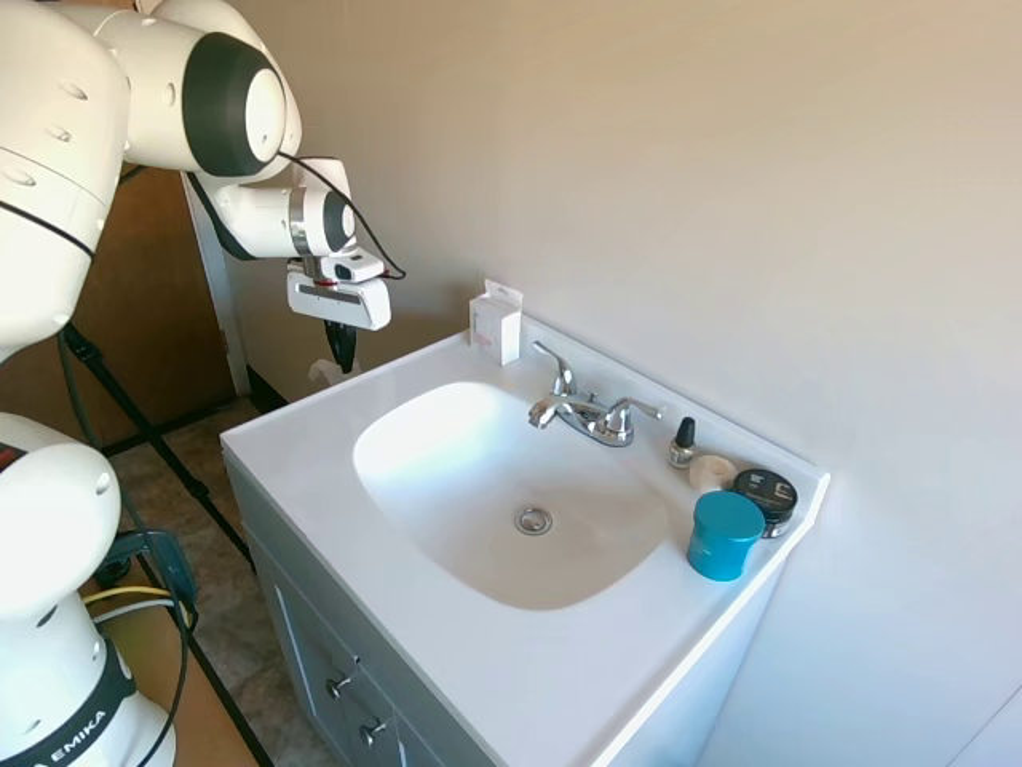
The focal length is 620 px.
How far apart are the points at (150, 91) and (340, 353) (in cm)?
63.6
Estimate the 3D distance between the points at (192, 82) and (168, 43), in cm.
3.4
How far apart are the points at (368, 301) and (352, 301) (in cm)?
4.4
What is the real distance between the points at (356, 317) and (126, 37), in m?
0.568
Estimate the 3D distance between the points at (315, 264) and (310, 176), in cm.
13.5
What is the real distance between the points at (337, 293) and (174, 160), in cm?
51.8
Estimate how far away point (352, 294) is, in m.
0.975
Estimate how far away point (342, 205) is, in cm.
86.0
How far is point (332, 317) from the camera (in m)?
1.016
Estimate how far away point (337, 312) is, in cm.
100.5
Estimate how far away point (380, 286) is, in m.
0.971
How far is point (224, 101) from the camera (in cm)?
44.0
